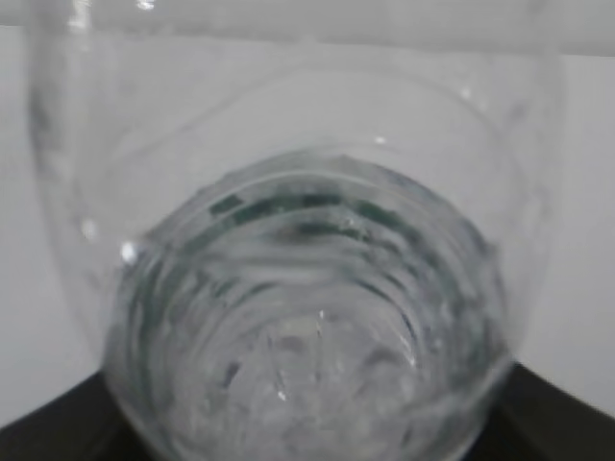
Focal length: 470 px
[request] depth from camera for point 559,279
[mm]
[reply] Approximately 210 millimetres.
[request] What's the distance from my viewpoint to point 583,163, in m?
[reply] Approximately 0.271 metres.
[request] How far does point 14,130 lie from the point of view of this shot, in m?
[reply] Approximately 0.350 metres.
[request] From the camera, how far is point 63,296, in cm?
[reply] Approximately 22.4 centimetres.
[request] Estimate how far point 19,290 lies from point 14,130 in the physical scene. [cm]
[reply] Approximately 17.5 centimetres.
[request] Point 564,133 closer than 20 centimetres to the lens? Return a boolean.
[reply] False
